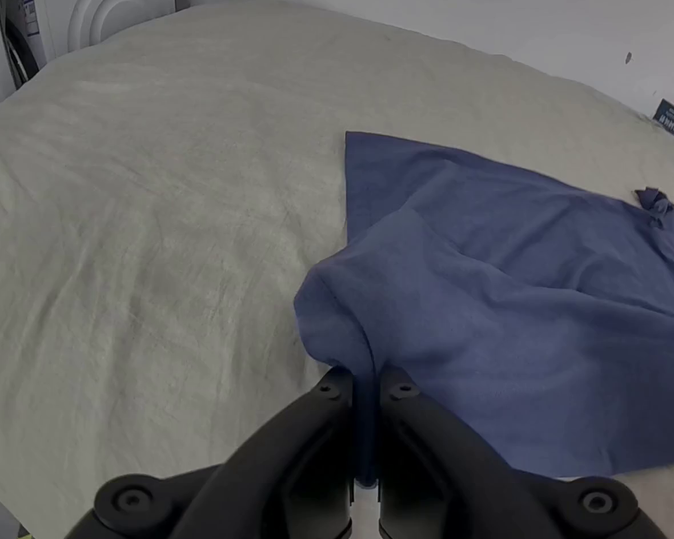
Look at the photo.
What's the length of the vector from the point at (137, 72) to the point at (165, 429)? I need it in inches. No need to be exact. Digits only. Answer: 20
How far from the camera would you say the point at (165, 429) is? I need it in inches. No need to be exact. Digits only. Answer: 6
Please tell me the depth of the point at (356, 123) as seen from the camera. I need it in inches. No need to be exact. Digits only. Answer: 14
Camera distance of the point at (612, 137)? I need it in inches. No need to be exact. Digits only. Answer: 19
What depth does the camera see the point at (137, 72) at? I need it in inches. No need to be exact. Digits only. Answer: 15
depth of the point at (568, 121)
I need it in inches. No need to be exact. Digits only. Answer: 19
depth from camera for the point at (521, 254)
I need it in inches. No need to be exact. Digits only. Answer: 10
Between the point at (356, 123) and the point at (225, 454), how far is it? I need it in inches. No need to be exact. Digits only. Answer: 14
